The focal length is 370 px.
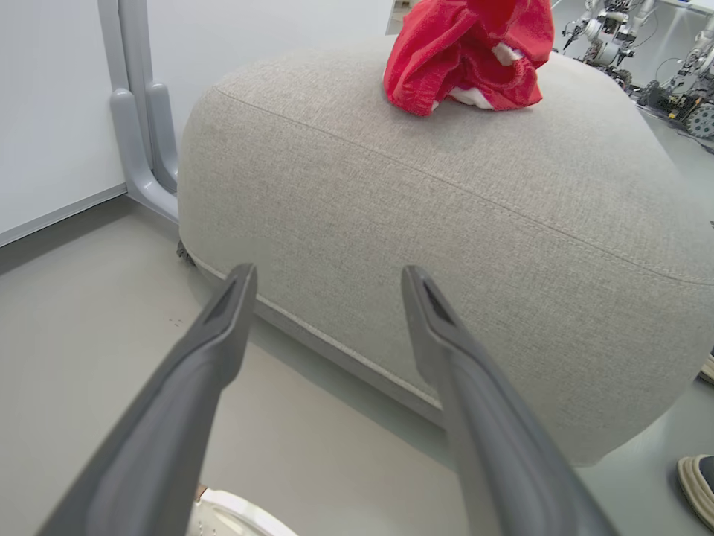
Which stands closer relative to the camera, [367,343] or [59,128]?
[367,343]

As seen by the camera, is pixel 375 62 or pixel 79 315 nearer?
pixel 375 62

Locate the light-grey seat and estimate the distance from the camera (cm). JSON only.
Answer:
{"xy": [437, 200], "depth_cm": 30.4}

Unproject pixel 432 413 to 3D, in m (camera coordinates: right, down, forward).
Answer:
(0.085, 0.163, 0.424)

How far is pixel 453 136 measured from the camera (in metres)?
0.325

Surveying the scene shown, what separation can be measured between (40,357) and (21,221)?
0.205m

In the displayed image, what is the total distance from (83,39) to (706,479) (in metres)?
1.011

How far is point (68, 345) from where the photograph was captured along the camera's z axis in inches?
17.41

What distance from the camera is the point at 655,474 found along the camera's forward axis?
52.6 cm

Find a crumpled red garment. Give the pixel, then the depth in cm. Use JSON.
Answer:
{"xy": [464, 56], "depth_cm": 32.7}

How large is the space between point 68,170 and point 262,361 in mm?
415

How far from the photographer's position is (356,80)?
0.372m

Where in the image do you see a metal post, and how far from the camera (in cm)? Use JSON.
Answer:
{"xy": [140, 118], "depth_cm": 57.0}

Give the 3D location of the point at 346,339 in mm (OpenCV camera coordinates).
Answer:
(-11, 77, 402)

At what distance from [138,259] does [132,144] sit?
0.195 m

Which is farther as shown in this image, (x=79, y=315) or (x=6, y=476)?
(x=79, y=315)

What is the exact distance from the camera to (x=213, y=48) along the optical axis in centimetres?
63.8

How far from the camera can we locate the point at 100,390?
1.366 ft

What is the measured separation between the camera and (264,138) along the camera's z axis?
339 millimetres

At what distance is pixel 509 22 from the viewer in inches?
11.41
